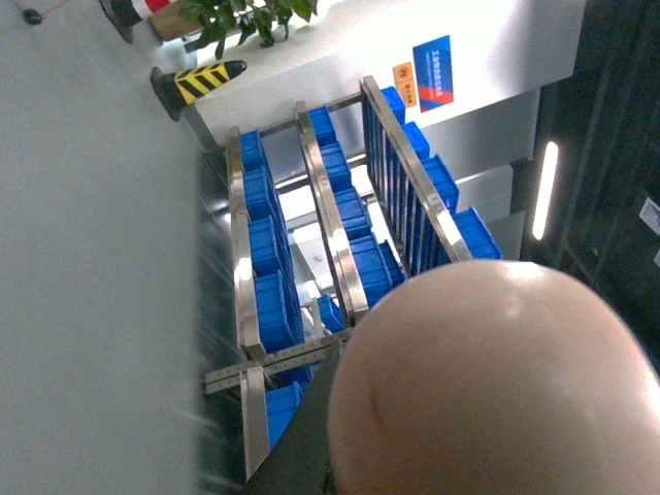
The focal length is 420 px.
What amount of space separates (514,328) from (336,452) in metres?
0.041

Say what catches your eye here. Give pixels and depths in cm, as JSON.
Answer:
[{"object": "tray", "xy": [496, 382], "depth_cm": 7.1}]

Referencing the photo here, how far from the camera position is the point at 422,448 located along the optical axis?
70 millimetres

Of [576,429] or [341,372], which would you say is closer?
[576,429]

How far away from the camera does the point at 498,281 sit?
0.083 meters

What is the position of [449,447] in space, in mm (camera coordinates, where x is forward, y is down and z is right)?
(69, 32, 18)

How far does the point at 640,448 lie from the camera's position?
0.065m

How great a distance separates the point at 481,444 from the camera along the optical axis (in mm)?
67

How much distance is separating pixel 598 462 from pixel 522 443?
0.038ft

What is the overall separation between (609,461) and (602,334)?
0.069ft

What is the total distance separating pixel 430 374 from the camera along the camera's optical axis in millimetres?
74

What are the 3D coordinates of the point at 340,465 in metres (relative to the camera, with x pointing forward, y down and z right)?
(0.080, 0.040, 0.000)

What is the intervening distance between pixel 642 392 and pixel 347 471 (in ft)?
0.176

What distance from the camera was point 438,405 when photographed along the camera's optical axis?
7.2 cm

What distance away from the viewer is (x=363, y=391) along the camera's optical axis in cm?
8.1

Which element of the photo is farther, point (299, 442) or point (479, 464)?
point (299, 442)

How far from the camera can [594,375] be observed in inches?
2.74
